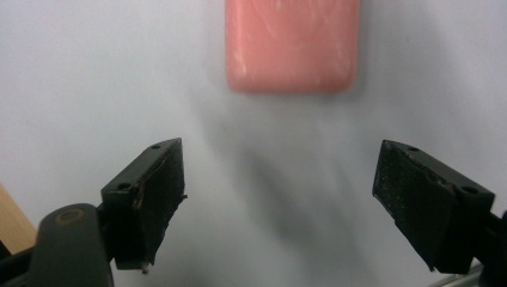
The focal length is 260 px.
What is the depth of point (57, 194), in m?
0.147
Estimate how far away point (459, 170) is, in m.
0.136
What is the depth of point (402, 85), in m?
0.130
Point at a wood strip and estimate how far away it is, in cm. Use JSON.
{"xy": [18, 233], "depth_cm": 14.6}
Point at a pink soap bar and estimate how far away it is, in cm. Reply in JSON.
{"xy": [291, 41], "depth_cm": 10.0}
